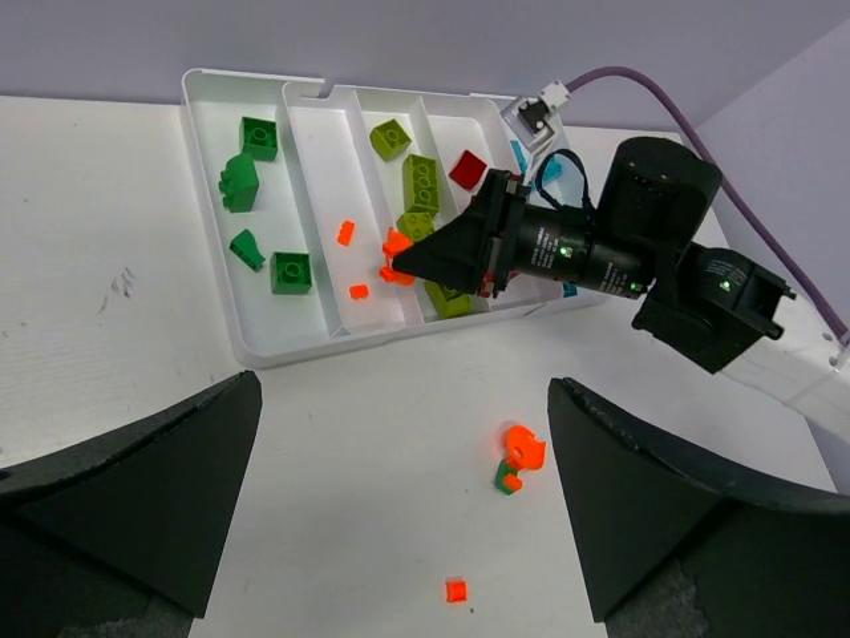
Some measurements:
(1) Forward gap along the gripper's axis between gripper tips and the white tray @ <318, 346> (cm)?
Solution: 17.5 centimeters
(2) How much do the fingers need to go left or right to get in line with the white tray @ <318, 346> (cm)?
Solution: left 8.3 centimeters
